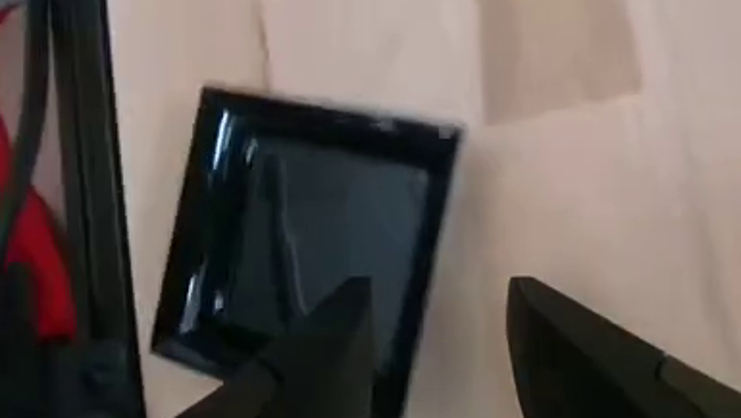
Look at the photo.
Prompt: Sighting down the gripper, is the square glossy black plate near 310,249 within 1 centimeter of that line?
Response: No

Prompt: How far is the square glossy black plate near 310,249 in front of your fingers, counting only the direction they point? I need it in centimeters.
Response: Approximately 3.1 centimeters.

